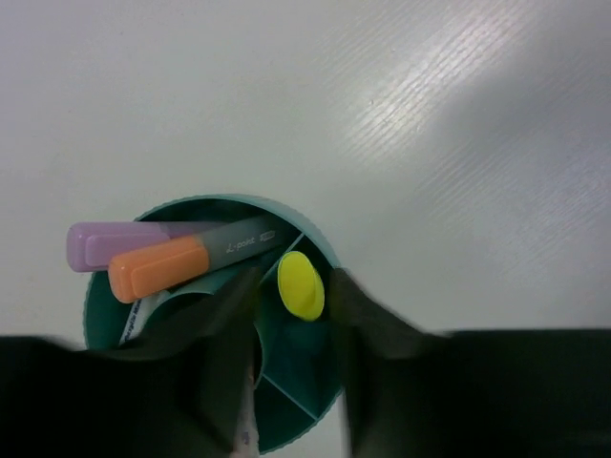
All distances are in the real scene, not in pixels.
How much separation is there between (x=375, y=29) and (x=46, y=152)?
0.27 metres

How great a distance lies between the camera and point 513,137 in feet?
0.88

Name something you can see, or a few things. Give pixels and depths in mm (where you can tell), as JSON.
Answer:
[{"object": "orange-capped marker", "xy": [158, 269], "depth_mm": 166}, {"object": "purple highlighter", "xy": [105, 246], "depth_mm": 162}, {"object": "glossy round yellow cap", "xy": [301, 284]}]

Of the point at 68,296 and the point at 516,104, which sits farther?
the point at 68,296

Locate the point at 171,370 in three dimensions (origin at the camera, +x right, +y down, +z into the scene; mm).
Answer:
(-30, 31, 80)

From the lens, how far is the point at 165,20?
10.71 inches

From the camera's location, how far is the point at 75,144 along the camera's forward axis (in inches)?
11.26

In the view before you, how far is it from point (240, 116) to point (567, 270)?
10.64 inches

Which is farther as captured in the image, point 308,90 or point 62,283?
point 62,283

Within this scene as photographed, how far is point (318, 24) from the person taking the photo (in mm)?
267

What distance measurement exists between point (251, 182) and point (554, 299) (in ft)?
0.81

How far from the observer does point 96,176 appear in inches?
11.33

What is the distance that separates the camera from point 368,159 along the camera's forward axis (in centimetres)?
27.6

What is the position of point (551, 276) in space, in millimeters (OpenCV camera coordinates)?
(182, 35, 279)

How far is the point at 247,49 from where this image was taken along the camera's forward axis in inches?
10.69

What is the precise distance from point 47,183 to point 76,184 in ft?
0.08

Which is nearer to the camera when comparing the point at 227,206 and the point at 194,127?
the point at 227,206

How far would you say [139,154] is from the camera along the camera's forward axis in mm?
284
